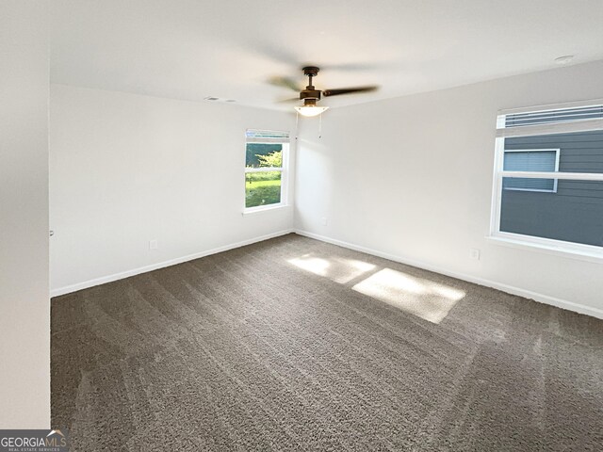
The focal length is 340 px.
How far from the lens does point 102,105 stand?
371 centimetres

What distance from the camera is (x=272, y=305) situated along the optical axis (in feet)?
11.3

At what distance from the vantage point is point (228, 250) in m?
5.27

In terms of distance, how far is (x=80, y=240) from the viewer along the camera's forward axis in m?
3.75

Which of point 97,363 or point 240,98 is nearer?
point 97,363

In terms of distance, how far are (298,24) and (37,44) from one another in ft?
5.40

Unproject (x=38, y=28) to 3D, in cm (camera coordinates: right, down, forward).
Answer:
(-61, -46, 79)

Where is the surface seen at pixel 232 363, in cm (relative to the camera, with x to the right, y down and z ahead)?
(-50, 100, 246)

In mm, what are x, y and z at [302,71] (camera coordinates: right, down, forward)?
(13, -1393, 3037)

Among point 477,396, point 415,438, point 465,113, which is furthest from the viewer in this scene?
point 465,113

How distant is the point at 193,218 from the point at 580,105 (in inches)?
180

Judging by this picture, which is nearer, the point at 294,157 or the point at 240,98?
the point at 240,98

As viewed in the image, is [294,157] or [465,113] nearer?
[465,113]

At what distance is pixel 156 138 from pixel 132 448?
3.48 m

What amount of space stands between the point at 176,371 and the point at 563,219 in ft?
13.0

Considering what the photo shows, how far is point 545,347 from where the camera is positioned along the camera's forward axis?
9.05 ft

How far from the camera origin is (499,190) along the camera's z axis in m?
3.84

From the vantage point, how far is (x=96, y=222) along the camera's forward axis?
12.7ft

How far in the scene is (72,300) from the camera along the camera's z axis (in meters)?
3.47

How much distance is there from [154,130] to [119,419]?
332 centimetres

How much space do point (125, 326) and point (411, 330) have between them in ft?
8.23

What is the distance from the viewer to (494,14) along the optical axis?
6.43 feet

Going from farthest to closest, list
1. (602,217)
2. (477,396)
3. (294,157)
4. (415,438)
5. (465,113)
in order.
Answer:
1. (294,157)
2. (465,113)
3. (602,217)
4. (477,396)
5. (415,438)
